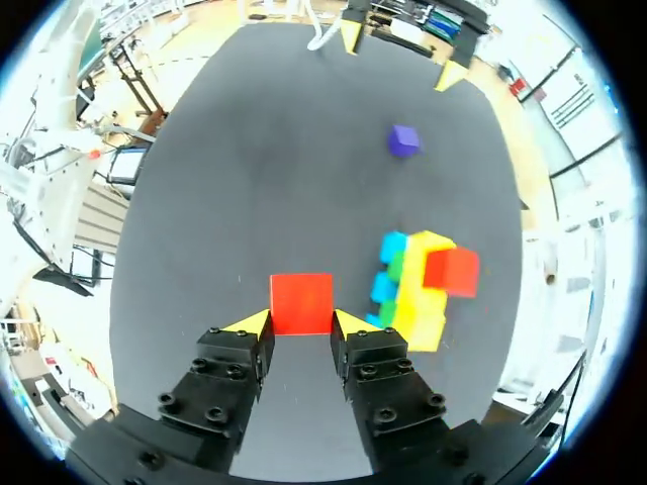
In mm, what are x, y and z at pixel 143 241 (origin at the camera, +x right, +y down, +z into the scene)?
(-209, 8, 208)

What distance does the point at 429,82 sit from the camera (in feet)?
1.00

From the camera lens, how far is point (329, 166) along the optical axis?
24.5cm

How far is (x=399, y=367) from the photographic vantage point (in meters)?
0.07

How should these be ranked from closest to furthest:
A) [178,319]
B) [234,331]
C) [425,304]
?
1. [234,331]
2. [425,304]
3. [178,319]

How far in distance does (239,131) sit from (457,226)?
32.4 cm

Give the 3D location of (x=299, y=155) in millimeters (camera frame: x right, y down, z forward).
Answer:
(-12, -97, 245)

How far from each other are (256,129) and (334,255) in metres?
0.19

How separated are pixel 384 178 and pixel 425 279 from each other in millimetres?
154

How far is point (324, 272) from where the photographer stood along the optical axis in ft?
0.73

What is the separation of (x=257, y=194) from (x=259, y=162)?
0.138 feet

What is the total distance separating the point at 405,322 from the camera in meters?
0.14

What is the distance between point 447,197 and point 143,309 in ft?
1.42

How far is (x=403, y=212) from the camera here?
24.3 cm

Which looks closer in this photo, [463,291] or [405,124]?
[463,291]

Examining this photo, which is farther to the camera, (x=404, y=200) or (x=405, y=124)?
(x=405, y=124)

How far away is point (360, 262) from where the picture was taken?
0.23 meters

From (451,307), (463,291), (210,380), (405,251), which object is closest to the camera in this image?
(210,380)

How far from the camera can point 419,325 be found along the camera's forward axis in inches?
5.23

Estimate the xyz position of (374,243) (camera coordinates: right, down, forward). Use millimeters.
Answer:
(73, 9, 233)

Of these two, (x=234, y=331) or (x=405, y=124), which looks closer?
(x=234, y=331)

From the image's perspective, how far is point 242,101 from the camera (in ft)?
0.84

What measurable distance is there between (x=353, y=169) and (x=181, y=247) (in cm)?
22.3
